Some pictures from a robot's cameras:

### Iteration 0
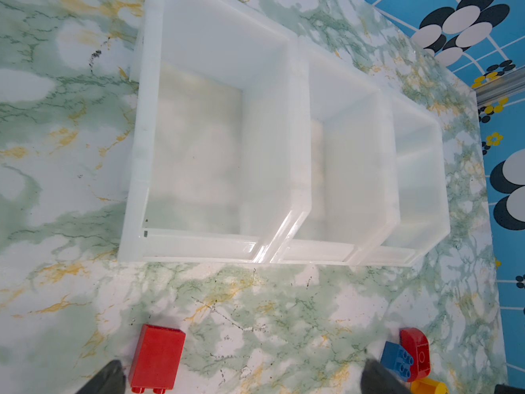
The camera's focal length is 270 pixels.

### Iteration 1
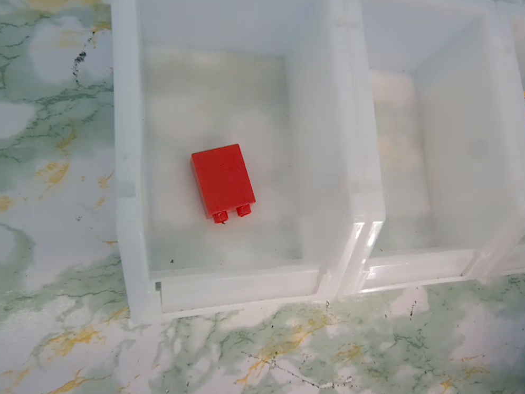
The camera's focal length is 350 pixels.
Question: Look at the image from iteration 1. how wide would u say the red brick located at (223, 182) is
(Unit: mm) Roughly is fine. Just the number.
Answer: 32

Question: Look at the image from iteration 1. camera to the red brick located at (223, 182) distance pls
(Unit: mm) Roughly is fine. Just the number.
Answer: 226

